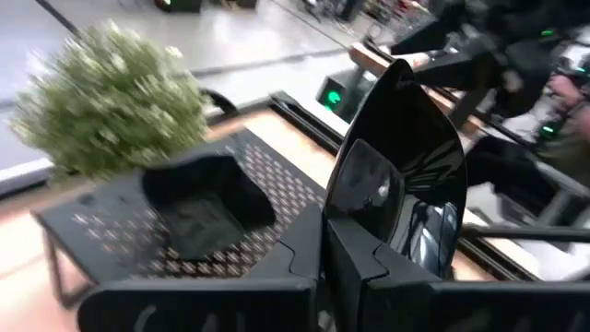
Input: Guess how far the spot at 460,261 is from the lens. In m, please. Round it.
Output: 0.61 meters
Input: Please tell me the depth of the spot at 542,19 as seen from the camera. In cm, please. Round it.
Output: 28 centimeters
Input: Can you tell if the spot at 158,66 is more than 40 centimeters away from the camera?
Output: no
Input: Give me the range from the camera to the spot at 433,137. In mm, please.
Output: 133 millimeters
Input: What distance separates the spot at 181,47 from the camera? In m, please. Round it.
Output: 2.57 meters
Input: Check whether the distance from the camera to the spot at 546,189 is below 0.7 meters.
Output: no
